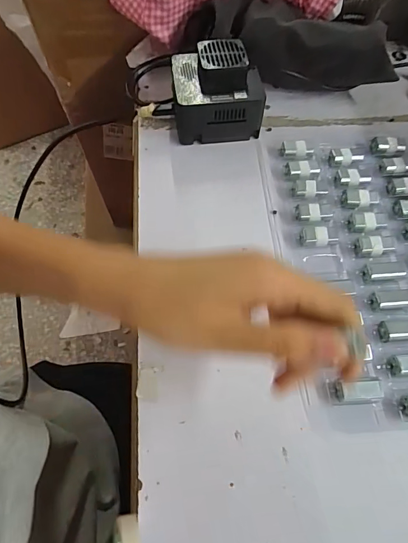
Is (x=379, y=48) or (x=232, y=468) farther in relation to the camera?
(x=379, y=48)

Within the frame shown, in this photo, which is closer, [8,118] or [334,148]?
[334,148]

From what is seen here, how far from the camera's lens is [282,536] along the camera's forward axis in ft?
0.684

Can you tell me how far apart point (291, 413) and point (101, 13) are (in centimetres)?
42.4

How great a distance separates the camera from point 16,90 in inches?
46.83

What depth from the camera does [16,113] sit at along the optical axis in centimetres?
125.6

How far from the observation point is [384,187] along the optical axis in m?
0.319

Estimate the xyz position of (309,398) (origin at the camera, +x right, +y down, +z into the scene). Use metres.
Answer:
(0.070, 0.084, 0.242)

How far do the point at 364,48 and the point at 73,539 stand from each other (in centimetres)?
50.0

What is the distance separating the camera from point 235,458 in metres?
0.227

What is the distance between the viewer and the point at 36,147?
1.340 m

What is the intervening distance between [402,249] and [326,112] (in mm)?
169

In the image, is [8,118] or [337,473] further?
[8,118]

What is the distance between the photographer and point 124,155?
562 millimetres

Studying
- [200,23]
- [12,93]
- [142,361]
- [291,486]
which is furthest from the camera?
[12,93]

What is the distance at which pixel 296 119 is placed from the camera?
14.39 inches

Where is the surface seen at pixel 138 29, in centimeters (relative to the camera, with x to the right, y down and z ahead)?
(-7.2, -26.3, 39.6)

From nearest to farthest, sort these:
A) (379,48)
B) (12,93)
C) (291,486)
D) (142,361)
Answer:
1. (291,486)
2. (142,361)
3. (379,48)
4. (12,93)

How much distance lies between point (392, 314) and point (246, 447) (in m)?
0.140

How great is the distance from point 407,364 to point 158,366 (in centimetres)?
16.9

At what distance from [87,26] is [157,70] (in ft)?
0.307

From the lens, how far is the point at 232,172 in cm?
34.1

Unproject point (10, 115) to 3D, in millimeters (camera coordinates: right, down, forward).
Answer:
(-665, -537, 1256)
